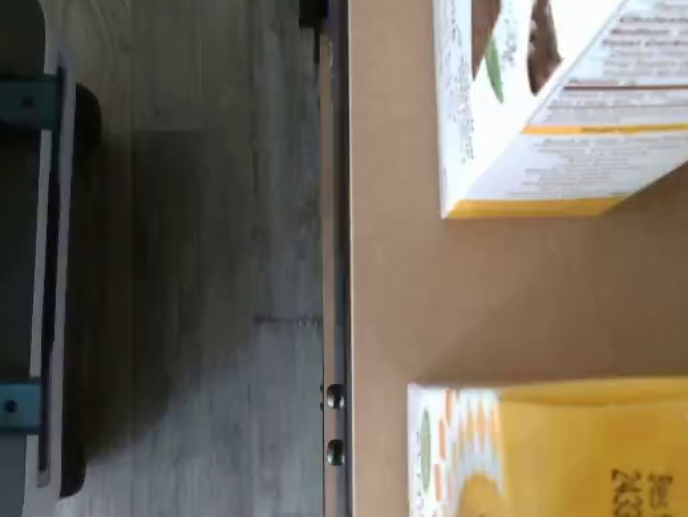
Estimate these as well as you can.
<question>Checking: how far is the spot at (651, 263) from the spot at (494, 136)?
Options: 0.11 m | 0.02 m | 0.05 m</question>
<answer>0.11 m</answer>
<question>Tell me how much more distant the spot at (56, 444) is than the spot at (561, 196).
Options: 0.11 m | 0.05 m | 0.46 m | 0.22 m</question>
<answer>0.46 m</answer>
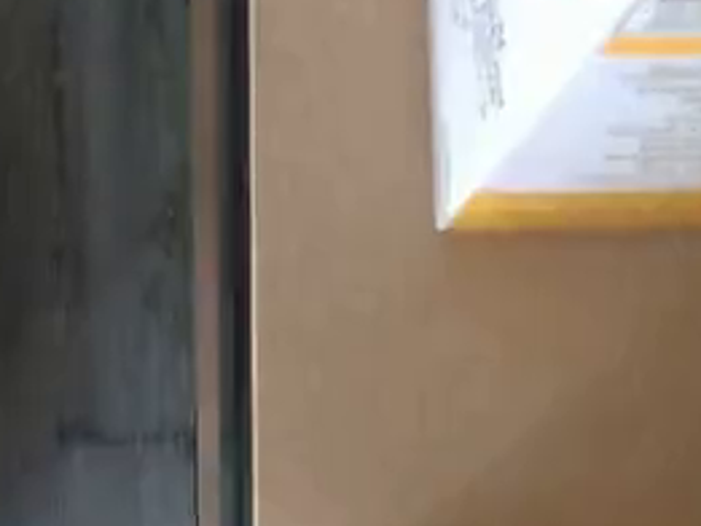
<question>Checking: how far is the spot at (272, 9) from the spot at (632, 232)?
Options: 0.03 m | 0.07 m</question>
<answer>0.07 m</answer>
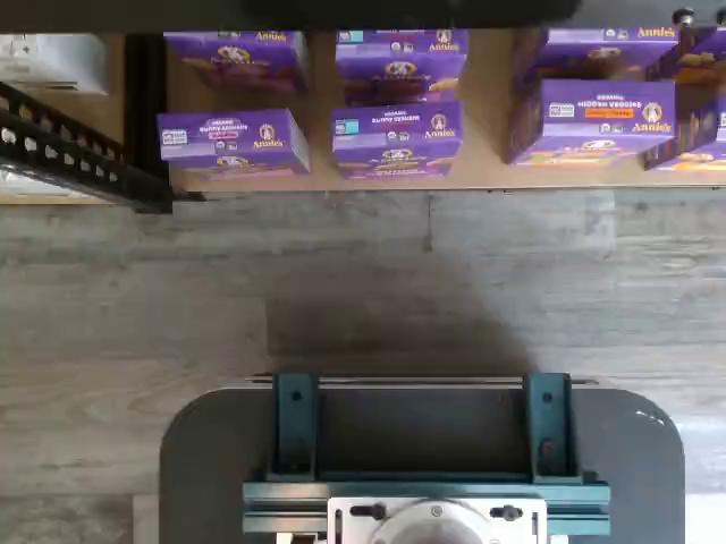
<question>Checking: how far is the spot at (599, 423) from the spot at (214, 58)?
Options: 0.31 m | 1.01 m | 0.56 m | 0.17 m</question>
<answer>0.56 m</answer>
